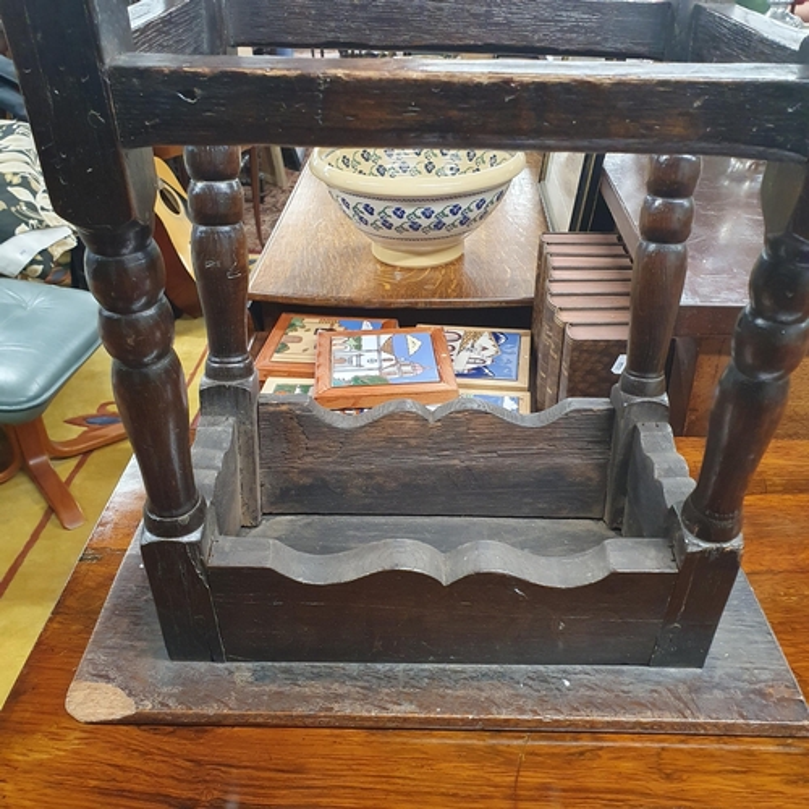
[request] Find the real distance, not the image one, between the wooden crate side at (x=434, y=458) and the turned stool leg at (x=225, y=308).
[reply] 9.0 inches
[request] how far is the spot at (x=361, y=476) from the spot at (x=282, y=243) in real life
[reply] 24.2 inches
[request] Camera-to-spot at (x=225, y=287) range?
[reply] 42.9 inches
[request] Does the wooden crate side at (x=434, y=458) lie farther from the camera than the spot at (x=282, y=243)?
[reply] no
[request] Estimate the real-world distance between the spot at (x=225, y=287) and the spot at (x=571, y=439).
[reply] 13.2 inches
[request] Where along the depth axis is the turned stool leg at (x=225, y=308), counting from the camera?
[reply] 43.3 inches
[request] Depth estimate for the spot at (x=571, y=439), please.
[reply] 44.2 inches
